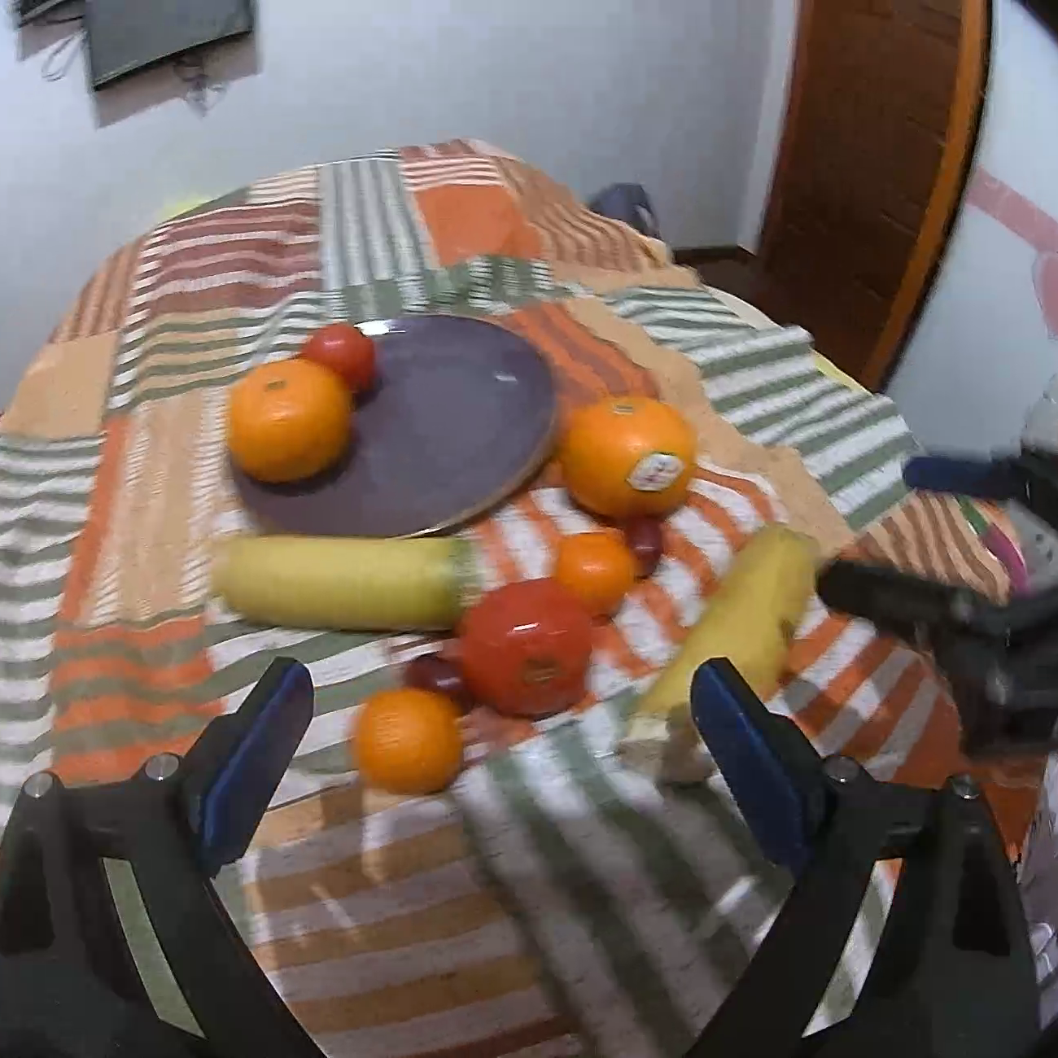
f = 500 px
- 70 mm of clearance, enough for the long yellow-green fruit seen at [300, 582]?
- yep
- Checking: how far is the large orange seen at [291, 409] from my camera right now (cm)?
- 22.2 cm
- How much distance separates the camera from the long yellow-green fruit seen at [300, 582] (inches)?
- 7.2 in
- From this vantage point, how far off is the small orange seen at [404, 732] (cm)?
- 13.8 cm
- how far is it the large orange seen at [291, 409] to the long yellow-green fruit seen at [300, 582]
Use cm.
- 9.0 cm
